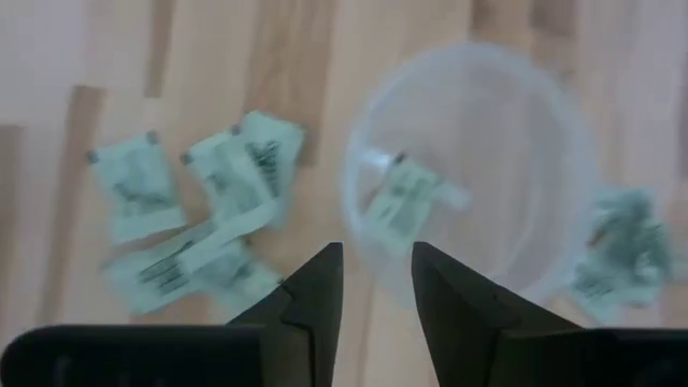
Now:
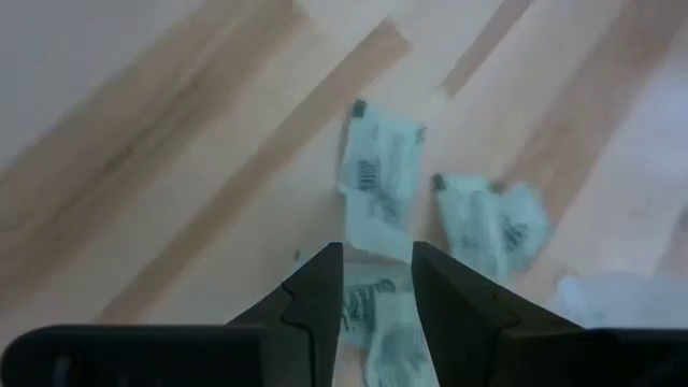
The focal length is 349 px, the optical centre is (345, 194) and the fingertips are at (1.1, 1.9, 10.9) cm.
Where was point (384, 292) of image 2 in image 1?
[184, 251]
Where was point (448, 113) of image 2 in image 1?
[164, 107]
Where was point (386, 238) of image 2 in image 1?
[157, 220]
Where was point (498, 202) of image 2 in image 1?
[240, 140]
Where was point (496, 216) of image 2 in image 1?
[241, 151]
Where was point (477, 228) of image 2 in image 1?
[228, 171]
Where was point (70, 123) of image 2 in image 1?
out of view
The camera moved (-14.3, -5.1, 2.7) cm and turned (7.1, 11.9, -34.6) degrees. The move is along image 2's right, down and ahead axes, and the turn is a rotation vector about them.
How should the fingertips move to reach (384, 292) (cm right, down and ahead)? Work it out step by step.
Same point in image 1: (184, 251)
Lens distortion: small
Without the rotation = (184, 251) rotated by (-7.1, -11.9, 34.6) degrees = (68, 163)
Disparity in x = 68 − 384 = -316 px
Pixels from centre = 68 − 345 = -277 px
Depth = (focal length × move right − pixels from centre × move ahead) ÷ disparity = (349 × (-14.3) − (-277) × 2.7) ÷ (-316) = (-4990.7 − (-747.9)) ÷ (-316) = -4242.8 ÷ (-316) = 13.4 cm
Right of the camera = (x − centre x) × depth ÷ focal length = (384 − 345) × 13.4 ÷ 349 = 1.5 cm
Down from the camera = (y − centre y) × depth ÷ focal length = (292 − 194) × 13.4 ÷ 349 = 3.8 cm
Offset = (right, down, depth) − fingertips = (1.5, 3.8, 13.4) − (1.1, 1.9, 10.9) = (0.4, 1.9, 2.5) cm
Would the fingertips close on that exact spot? no
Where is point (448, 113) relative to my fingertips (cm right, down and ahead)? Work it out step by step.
Same point in image 1: (164, 107)
Lens distortion: small
Without the rotation = (164, 107) rotated by (-7.1, -11.9, 34.6) degrees = (155, 27)
Disparity in x = 155 − 448 = -293 px
Pixels from centre = 155 − 345 = -190 px
Depth = (focal length × move right − pixels from centre × move ahead) ÷ disparity = (349 × (-14.3) − (-190) × 2.7) ÷ (-293) = (-4990.7 − (-513)) ÷ (-293) = -4477.7 ÷ (-293) = 15.3 cm
Right of the camera = (x − centre x) × depth ÷ focal length = (448 − 345) × 15.3 ÷ 349 = 4.5 cm
Down from the camera = (y − centre y) × depth ÷ focal length = (113 − 194) × 15.3 ÷ 349 = -3.6 cm
Offset = (right, down, depth) − fingertips = (4.5, -3.6, 15.3) − (1.1, 1.9, 10.9) = (3.4, -5.5, 4.4) cm
Would the fingertips close on that exact spot? no
